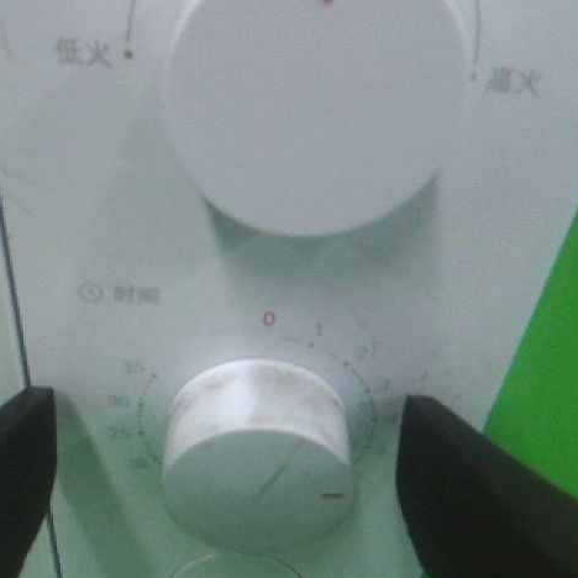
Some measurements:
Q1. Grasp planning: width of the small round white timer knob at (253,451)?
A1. About 3.5 centimeters.

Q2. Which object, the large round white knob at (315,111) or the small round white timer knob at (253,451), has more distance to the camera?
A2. It's the small round white timer knob.

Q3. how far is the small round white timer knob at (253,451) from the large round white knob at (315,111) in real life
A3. Somewhere around 6.2 centimeters.

